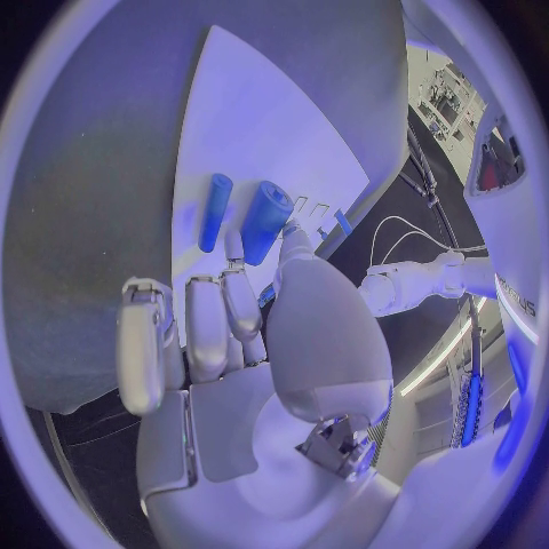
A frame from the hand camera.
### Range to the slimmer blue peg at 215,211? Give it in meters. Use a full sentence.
The slimmer blue peg at 215,211 is at a depth of 0.093 meters.

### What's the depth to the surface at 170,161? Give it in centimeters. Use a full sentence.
The surface at 170,161 has a depth from the camera of 6.7 centimeters.

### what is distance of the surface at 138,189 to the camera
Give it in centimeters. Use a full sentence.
Looking through the camera, the surface at 138,189 is about 6.4 centimeters away.

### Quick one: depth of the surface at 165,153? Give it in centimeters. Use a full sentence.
The range from the camera to the surface at 165,153 is 6.2 centimeters.

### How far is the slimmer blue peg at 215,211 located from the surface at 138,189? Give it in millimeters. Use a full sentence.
The 3D distance between the slimmer blue peg at 215,211 and the surface at 138,189 comes to 49 millimeters.

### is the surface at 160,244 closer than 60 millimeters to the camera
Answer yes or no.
No.

